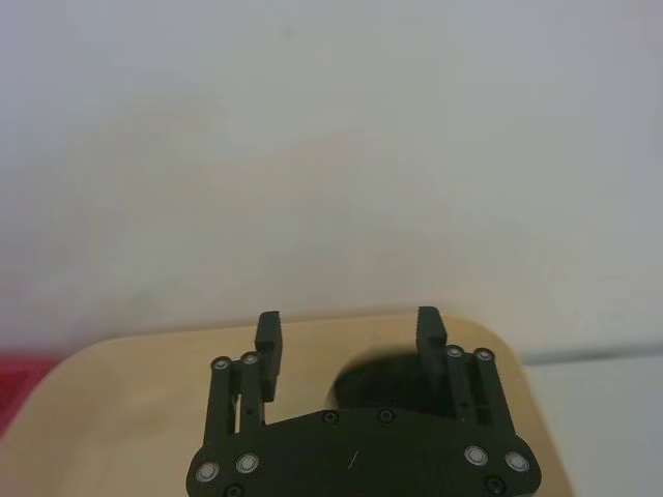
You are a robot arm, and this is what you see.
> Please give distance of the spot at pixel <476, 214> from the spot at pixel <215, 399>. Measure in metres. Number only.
0.191
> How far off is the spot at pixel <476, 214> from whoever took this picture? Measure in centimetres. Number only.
25.5
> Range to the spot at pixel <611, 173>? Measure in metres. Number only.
0.229
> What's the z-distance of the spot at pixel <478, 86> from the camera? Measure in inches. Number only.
7.9
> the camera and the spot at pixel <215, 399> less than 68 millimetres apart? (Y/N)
N.
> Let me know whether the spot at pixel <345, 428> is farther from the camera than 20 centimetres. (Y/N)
N.
